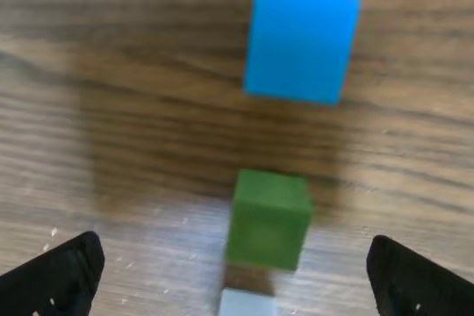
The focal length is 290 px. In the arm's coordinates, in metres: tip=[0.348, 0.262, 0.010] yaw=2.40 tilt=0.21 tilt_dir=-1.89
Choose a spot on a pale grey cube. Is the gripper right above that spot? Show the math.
Pale grey cube: at (247, 302)
Where the gripper would land: (233, 249)
Offset right in the picture: about 0.006 m
Offset up in the picture: about -0.042 m
Picture right, in the arm's axes = (cos(yaw), sin(yaw)) = (cos(2.40), sin(2.40)) = (-0.737, 0.675)
Picture up, in the arm's axes = (-sin(yaw), cos(yaw)) = (-0.675, -0.737)
Move = offset right * picture right + offset up * picture up = 0.006 * (-0.737, 0.675) + (-0.042) * (-0.675, -0.737) = (0.024, 0.035) m
Goal = tip + move = (0.348, 0.262) + (0.024, 0.035) = (0.372, 0.297) m
Length of the move = sqrt(0.024^2 + 0.035^2) = 0.042 m
Lined up (within 0.02 m)? 0.042 >= 0.02, so no
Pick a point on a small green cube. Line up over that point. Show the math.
Small green cube: at (267, 219)
Where the gripper would land: (233, 249)
Offset right in the picture: about 0.011 m
Offset up in the picture: about 0.014 m
Picture right, in the arm's axes = (cos(yaw), sin(yaw)) = (cos(2.40), sin(2.40)) = (-0.737, 0.675)
Picture up, in the arm's axes = (-sin(yaw), cos(yaw)) = (-0.675, -0.737)
Move = offset right * picture right + offset up * picture up = 0.011 * (-0.737, 0.675) + 0.014 * (-0.675, -0.737) = (-0.018, -0.003) m
Goal = tip + move = (0.348, 0.262) + (-0.018, -0.003) = (0.330, 0.259) m
Length of the move = sqrt((-0.018)^2 + (-0.003)^2) = 0.018 m
Lined up already (within 0.02 m)? 0.018 < 0.02, so yes
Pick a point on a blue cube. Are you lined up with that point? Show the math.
Blue cube: at (302, 44)
Where the gripper would land: (233, 249)
Offset right in the picture: about 0.017 m
Offset up in the picture: about 0.066 m
Picture right, in the arm's axes = (cos(yaw), sin(yaw)) = (cos(2.40), sin(2.40)) = (-0.737, 0.675)
Picture up, in the arm's axes = (-sin(yaw), cos(yaw)) = (-0.675, -0.737)
Move = offset right * picture right + offset up * picture up = 0.017 * (-0.737, 0.675) + 0.066 * (-0.675, -0.737) = (-0.057, -0.037) m
Goal = tip + move = (0.348, 0.262) + (-0.057, -0.037) = (0.291, 0.225) m
Length of the move = sqrt((-0.057)^2 + (-0.037)^2) = 0.068 m
Lined up (within 0.02 m)? 0.068 >= 0.02, so no
